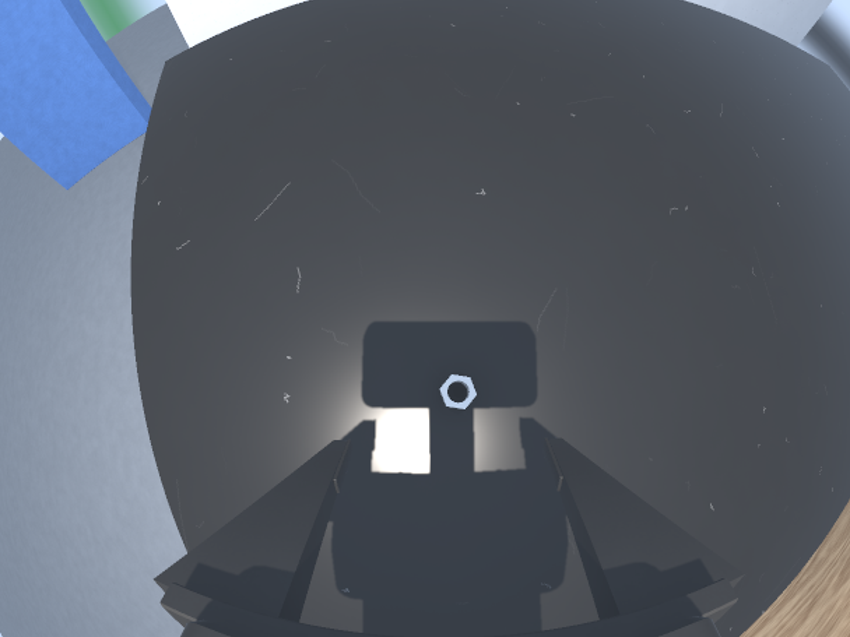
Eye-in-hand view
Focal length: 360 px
How far should the hand move laterally to line up with the nut in millimeters? A rough figure will do. Write numbers in words. -> Right nine millimetres
Say the depth of the nut. (in millimeters) A rough figure will do. Write numbers in words. -> One hundred thirty-nine millimetres
How far is it, along the gripper's heading, from the fingertips to pixel (506, 187) in millimeters? A rough figure will do. Write numbers in words. -> One hundred three millimetres
If the hand keeps moving straight where it points, how far until the fingertips are level with pixel (502, 391) in millimeters? A rough figure will do. Write numbers in words. -> Forty-nine millimetres
